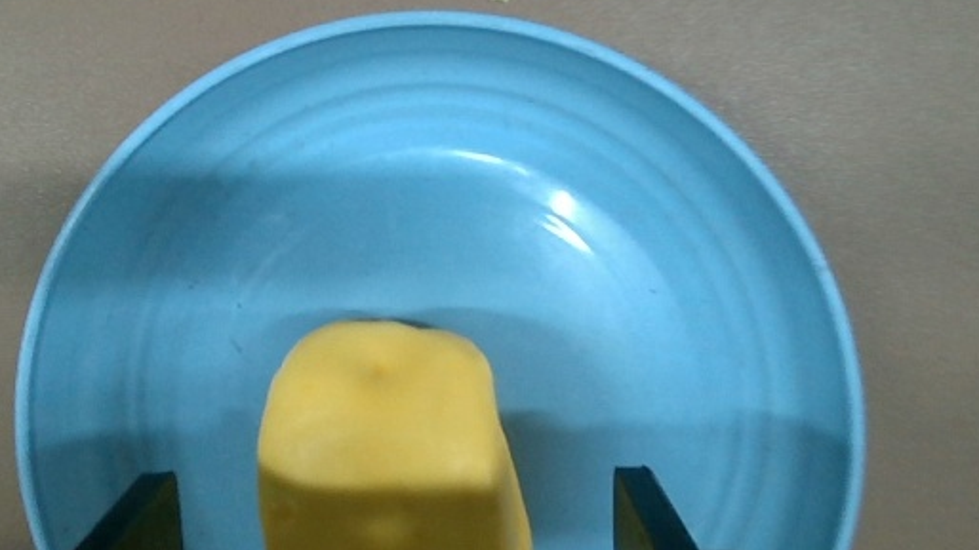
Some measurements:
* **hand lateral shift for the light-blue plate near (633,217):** right 5.7cm
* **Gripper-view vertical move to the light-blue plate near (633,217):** up
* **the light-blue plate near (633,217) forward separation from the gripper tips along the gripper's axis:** 2.3cm
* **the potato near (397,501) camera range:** 14.5cm
